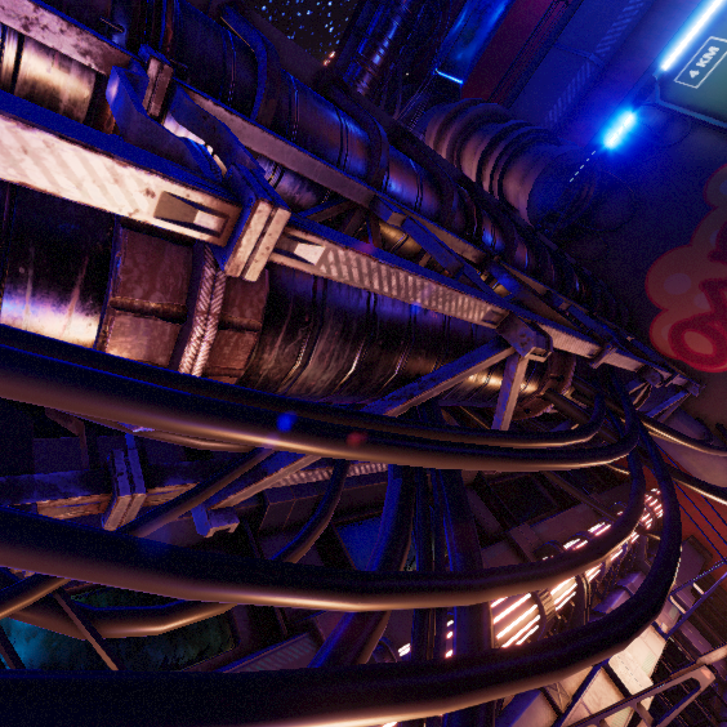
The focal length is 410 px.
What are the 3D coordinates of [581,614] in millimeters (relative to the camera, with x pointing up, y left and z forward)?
(-4548, -3966, 7619)

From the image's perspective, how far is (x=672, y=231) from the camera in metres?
13.9

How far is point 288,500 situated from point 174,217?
5073 millimetres

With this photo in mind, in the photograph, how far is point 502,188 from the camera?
48.1ft

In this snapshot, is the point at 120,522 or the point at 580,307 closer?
the point at 120,522

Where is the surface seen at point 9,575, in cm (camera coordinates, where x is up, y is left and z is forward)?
(-94, 157, 183)

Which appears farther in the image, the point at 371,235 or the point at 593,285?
the point at 593,285

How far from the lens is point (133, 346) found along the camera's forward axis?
1.93 meters

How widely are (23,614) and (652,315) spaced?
16924 millimetres

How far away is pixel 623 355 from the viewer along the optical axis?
588cm

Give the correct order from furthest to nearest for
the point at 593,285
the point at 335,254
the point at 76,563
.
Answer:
the point at 593,285 > the point at 335,254 > the point at 76,563

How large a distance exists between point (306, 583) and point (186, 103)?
9.99 feet

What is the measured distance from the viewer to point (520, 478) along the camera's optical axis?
1233cm

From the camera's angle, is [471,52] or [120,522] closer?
[120,522]

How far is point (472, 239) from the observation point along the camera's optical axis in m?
6.59

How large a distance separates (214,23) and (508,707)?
9074 mm

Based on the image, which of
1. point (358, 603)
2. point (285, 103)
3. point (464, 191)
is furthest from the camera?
point (464, 191)

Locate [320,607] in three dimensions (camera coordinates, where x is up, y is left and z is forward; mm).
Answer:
(-824, 147, 1408)

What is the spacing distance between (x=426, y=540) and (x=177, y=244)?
6.25 ft

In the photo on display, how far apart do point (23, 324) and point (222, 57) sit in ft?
10.6

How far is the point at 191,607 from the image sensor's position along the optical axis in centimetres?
212

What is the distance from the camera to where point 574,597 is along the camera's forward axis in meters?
7.73

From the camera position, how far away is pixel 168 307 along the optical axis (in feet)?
6.39
